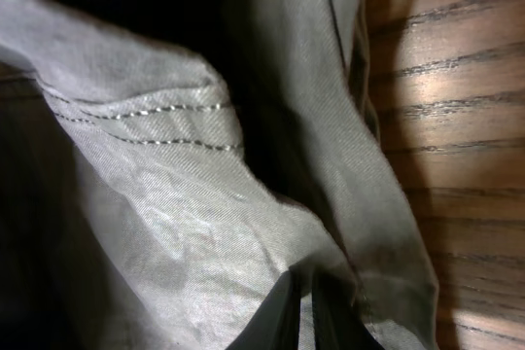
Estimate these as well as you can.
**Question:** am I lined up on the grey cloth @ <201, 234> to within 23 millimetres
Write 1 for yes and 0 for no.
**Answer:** 0

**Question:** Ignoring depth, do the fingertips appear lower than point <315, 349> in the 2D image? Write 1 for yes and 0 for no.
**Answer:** 0

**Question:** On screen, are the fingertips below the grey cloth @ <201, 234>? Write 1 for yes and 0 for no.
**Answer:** 1

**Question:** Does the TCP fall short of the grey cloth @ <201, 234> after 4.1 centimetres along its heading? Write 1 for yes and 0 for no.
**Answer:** 0

